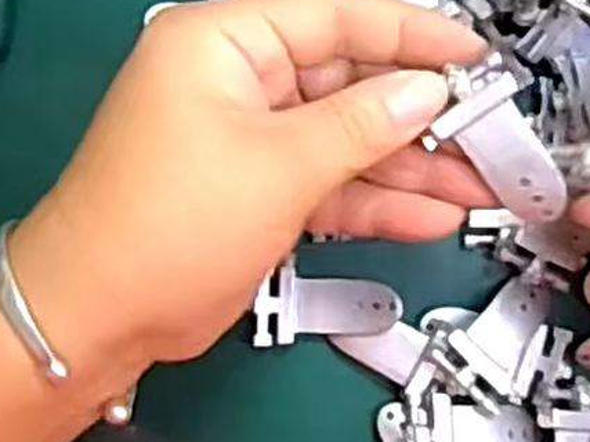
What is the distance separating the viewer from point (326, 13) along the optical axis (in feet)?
0.799

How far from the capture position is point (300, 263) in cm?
31.4

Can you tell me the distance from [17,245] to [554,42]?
180 millimetres

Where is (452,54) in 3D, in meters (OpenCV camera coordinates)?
(0.040, -0.043, 0.251)

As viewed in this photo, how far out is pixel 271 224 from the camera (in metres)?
0.227

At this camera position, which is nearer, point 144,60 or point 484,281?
point 144,60

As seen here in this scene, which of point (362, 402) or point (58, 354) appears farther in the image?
point (362, 402)

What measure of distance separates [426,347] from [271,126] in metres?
0.112

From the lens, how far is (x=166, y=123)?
0.226 meters

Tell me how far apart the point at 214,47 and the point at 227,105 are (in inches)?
0.60

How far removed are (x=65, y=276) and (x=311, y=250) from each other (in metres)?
0.108

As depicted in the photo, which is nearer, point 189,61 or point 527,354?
point 189,61

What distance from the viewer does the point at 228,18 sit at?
0.233 meters

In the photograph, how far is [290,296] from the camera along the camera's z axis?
0.312 meters

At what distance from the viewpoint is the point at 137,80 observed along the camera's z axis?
0.759ft

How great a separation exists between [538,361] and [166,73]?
0.157 metres

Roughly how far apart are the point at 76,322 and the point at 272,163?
57mm

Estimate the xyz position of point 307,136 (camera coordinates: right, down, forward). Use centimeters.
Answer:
(0.3, -2.0, 23.0)

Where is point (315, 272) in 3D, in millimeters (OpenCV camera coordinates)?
(7, 16, 315)

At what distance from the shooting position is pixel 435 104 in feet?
0.816

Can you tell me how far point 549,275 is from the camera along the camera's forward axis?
316 mm
